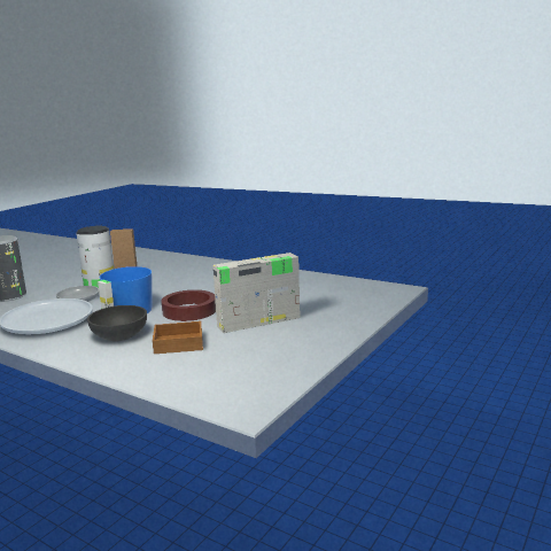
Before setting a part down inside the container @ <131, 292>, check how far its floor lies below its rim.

Around 6.8cm

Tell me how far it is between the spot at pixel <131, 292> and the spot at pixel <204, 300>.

Around 13.9cm

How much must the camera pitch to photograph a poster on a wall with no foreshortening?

Around 17°

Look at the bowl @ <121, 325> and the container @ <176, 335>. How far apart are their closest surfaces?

Around 1.7cm

